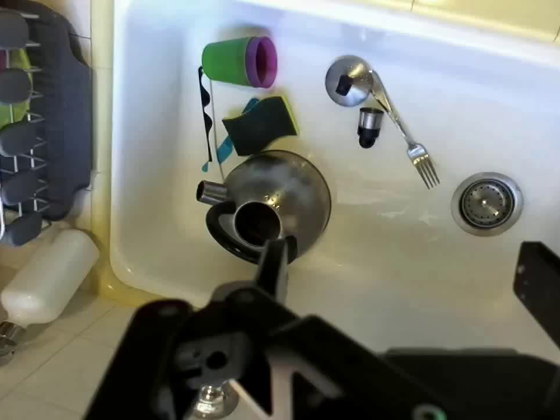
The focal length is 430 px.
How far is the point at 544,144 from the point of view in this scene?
0.623 metres

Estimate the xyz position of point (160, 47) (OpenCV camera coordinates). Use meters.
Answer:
(-0.178, -0.245, 0.666)

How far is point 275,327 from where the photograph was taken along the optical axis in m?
0.099

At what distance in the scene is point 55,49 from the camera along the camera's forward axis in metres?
0.574

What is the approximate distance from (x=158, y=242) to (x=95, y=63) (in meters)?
0.310

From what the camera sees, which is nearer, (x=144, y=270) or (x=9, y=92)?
(x=9, y=92)

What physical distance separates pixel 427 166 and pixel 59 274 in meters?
0.578

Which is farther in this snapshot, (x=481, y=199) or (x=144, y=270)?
(x=144, y=270)

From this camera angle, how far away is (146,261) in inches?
29.55

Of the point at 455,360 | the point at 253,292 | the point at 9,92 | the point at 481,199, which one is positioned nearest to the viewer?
the point at 455,360

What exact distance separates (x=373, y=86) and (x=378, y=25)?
174 millimetres

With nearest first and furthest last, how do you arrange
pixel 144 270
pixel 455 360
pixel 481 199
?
1. pixel 455 360
2. pixel 481 199
3. pixel 144 270

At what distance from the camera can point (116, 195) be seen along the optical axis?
0.675 m

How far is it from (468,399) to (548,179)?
0.685 meters

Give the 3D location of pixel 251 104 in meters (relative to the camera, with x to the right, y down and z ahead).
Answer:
(-0.046, -0.178, 0.725)

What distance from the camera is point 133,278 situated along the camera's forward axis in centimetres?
73.3

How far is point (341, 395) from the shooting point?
7.6 centimetres

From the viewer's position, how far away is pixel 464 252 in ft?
2.367

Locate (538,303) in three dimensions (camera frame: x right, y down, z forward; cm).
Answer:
(8.7, 3.2, 13.7)

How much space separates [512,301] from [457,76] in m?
0.398

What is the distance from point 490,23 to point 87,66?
51.5 centimetres

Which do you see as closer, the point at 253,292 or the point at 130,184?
the point at 253,292

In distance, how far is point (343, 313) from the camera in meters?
0.762
